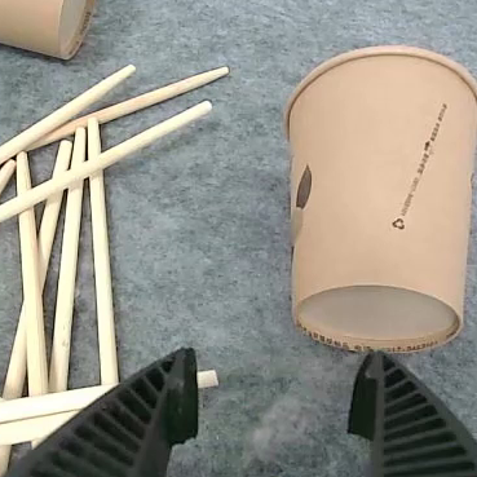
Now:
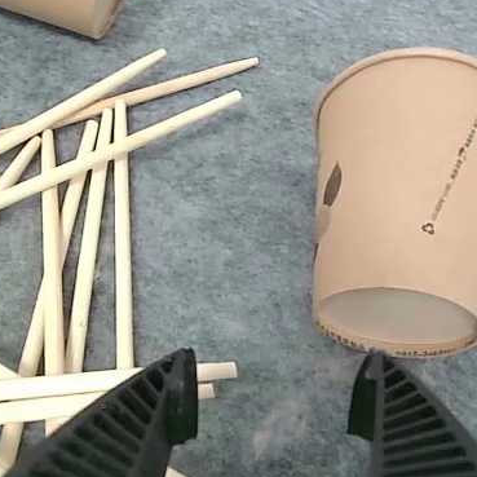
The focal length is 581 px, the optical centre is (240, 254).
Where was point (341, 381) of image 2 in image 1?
[326, 382]
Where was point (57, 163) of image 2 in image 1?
[33, 185]
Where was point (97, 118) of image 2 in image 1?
[70, 137]
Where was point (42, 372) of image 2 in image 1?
[26, 394]
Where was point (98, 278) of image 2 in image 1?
[79, 296]
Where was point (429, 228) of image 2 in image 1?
[400, 223]
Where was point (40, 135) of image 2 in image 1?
[14, 158]
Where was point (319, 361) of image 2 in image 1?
[303, 363]
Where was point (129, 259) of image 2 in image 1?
[109, 275]
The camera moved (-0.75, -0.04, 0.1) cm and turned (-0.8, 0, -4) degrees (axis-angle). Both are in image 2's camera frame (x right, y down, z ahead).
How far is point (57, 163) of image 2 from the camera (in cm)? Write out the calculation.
Match in image 1: (33, 185)
Lens distortion: small
With the camera's turn undone = (33, 185) rotated by (0.8, 0, 4) degrees = (38, 162)
Disparity in x = 38 − 57 = -19 px
Pixels from centre = 38 − 240 = -202 px
Depth = (focal length × move right − pixels from centre × move ahead) / disparity = (581 × (-0.75) − (-202) × 0.1) / (-19) = (-435.75 − (-20.2)) / (-19) = -415.55 / (-19) = 21.9 cm
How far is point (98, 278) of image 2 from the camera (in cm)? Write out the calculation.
Match in image 1: (79, 296)
Lens distortion: small
With the camera's turn undone = (79, 296) rotated by (0.8, 0, 4) degrees = (77, 277)
Disparity in x = 77 − 98 = -21 px
Pixels from centre = 77 − 240 = -163 px
Depth = (focal length × move right − pixels from centre × move ahead) / disparity = (581 × (-0.75) − (-163) × 0.1) / (-21) = (-435.75 − (-16.3)) / (-21) = -419.45 / (-21) = 20.0 cm
